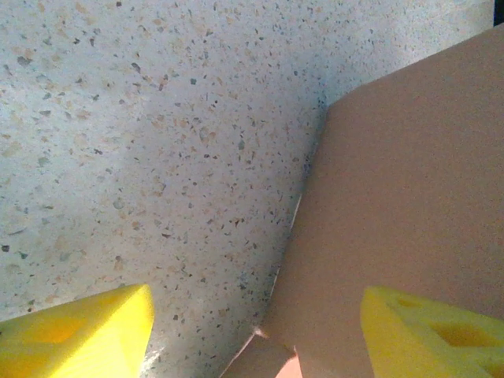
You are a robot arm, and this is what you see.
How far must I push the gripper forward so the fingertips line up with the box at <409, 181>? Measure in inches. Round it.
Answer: 2 in
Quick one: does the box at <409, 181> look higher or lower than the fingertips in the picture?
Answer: higher
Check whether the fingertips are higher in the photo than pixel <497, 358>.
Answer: yep
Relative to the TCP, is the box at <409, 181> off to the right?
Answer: yep
